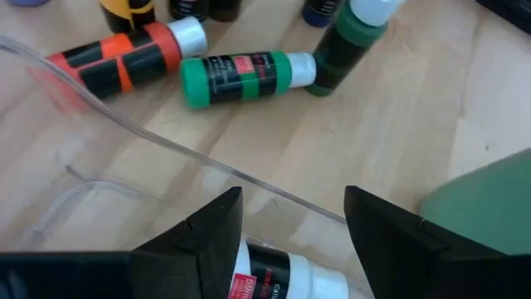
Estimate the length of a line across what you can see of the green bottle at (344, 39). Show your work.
True size ≈ 3.0 cm
Edges: (328, 29), (365, 52)
Size in pixels = √((365 − 328)² + (52 − 29)²) = 44 px
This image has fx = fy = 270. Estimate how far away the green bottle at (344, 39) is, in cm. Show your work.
Depth = focal length × true size / size in pixels = 270 × 3.0 / 44 = 18.4 cm
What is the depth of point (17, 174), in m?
0.159
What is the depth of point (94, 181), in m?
0.167
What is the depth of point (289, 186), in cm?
20.0
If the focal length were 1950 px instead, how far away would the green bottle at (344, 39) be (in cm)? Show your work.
Depth = focal length × true size / size in pixels = 1950 × 3.0 / 44 = 133.0 cm
